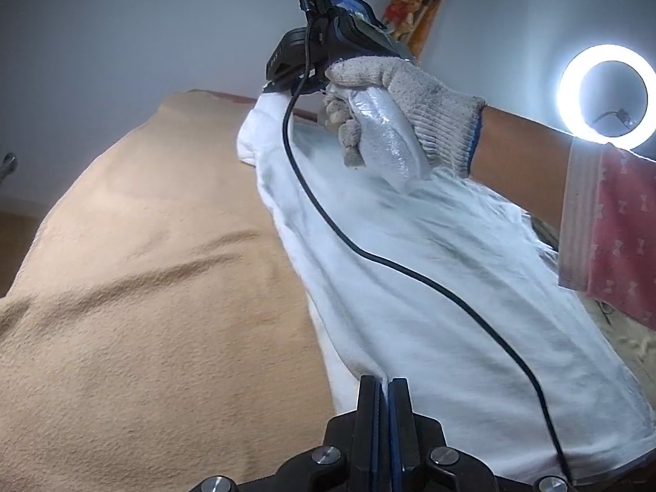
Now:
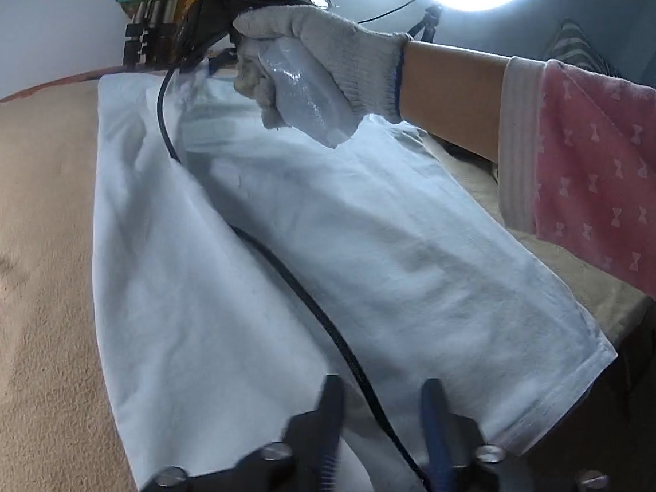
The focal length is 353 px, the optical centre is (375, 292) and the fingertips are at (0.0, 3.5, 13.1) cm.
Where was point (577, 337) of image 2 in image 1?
[641, 419]
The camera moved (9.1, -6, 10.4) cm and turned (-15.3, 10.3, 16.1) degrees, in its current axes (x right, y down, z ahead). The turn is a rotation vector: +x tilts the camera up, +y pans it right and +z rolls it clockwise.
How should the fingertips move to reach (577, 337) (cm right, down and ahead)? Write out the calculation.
In image 1: (641, 419)
Lens distortion: too large to triangulate
Depth ≈ 24.3 cm
Right of the camera ≈ 15.8 cm
Down from the camera ≈ 3.5 cm
Offset = (right, down, depth) - fingertips = (15.8, 3.5, 24.3) - (0.0, 3.5, 13.1) = (15.8, 0.0, 11.2) cm
Is that point where the fingertips would close? no
